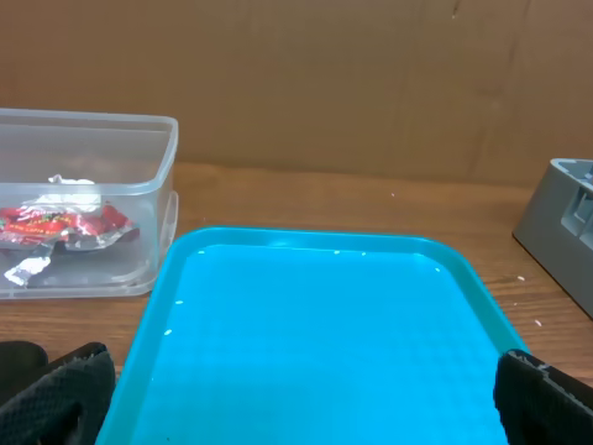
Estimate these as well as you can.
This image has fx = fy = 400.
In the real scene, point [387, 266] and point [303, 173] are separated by 24.2 centimeters, point to point.
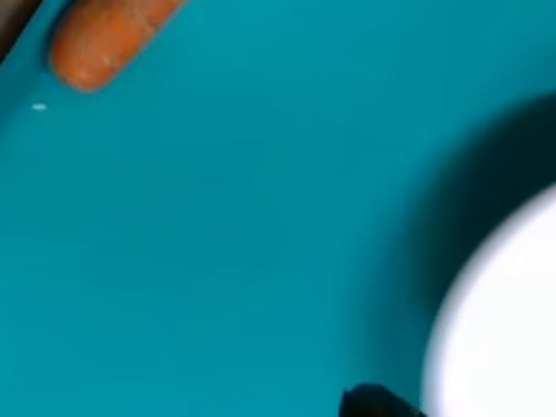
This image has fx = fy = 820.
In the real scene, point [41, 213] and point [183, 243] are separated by 5.8 centimeters, point to point.
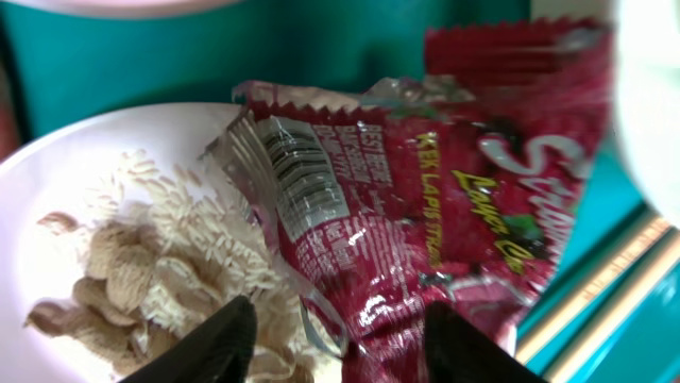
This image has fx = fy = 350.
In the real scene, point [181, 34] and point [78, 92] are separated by 3.7 centimeters, point to point.
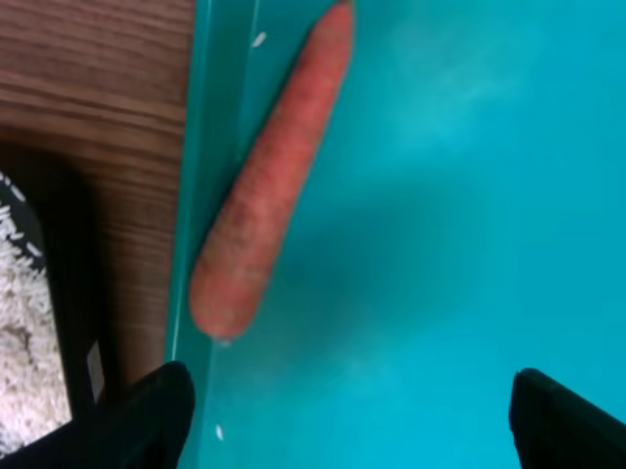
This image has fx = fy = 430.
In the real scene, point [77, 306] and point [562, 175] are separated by 19.4 centimeters, point to point.
